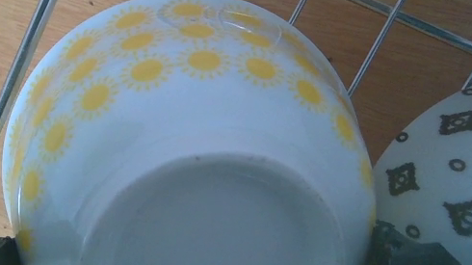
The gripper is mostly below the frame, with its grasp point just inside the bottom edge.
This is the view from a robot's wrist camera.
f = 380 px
Measured from the fingertips in the gripper frame, the bowl seen at (x=192, y=186) lies 0 mm right, 31 mm up and 13 mm back.
